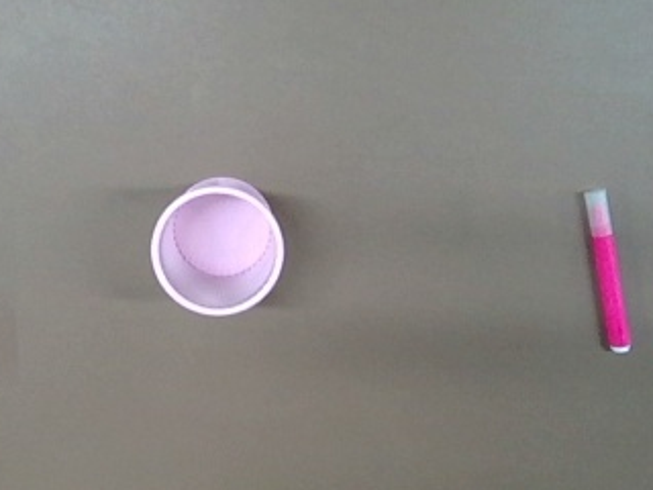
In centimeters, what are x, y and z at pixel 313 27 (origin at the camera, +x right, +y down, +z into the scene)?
(-1.1, -16.5, 60.9)

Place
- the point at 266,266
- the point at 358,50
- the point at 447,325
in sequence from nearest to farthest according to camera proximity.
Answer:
the point at 266,266, the point at 358,50, the point at 447,325

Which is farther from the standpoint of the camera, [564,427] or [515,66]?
[564,427]

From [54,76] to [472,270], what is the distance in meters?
0.365

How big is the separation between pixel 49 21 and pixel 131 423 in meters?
0.335

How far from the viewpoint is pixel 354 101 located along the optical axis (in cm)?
62.2

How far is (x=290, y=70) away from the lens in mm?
613

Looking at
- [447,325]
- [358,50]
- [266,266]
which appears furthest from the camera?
[447,325]

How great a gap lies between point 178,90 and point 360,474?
352 millimetres

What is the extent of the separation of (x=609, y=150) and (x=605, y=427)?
22.7cm

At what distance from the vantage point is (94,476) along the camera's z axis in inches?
25.96

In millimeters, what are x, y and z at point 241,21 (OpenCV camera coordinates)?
(-65, -171, 603)

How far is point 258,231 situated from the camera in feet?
2.039

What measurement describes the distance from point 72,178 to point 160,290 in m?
0.115

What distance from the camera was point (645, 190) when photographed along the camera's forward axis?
655 mm

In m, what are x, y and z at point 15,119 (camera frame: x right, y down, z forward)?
(-0.246, -0.100, 0.600)

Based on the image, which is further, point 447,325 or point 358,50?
point 447,325

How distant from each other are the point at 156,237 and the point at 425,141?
22.9cm

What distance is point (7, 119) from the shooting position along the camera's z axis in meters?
0.599

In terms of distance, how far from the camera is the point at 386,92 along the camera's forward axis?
0.623 metres

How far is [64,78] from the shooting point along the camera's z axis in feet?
1.962

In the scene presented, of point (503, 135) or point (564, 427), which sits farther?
point (564, 427)

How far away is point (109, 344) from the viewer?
639mm
